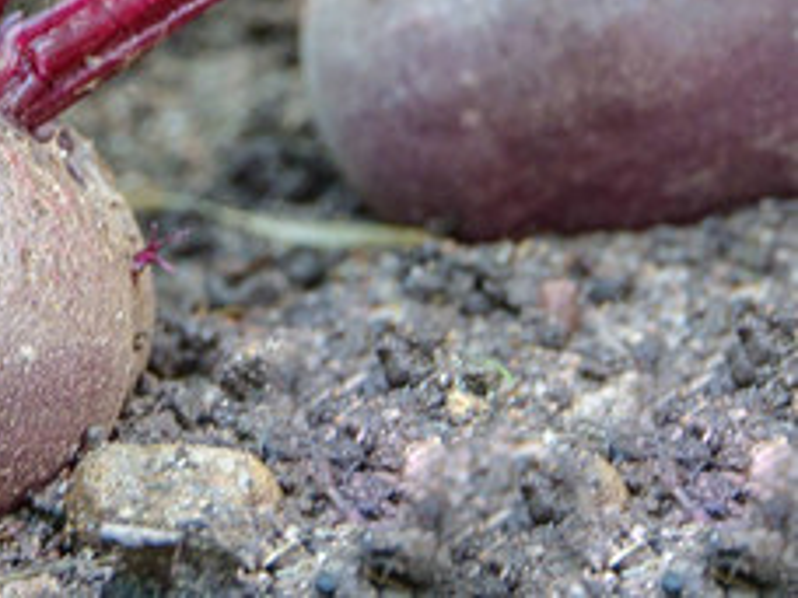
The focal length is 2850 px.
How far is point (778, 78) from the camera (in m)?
0.36
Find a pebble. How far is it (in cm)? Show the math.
Position in the image: (166, 491)
Edge pixels: (64, 501), (274, 480)
Size in the image = √((274 − 64)² + (501 − 480)²) = 211 px
Real size ≈ 2.2 cm
Depth = focal length × real size ÷ size in the image = 2850 × 2.2 ÷ 211 = 29.7 cm
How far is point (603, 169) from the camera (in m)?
0.37
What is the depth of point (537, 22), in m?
0.36
